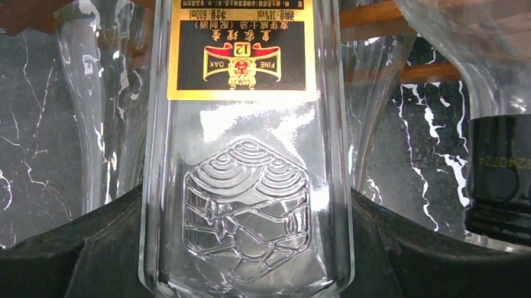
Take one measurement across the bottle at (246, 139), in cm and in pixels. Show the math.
Actual size ≈ 6.2 cm
Endpoints: (147, 139), (344, 139)
Size in pixels = 344 - 147 = 197 px
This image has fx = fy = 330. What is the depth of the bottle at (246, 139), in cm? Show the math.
Depth = focal length * actual size / size in pixels = 330 * 6.2 / 197 = 10.4 cm
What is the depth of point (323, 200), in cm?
9.9
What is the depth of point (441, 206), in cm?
30.0
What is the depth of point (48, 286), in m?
0.061
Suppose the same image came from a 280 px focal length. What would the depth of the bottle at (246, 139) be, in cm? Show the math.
Depth = focal length * actual size / size in pixels = 280 * 6.2 / 197 = 8.8 cm
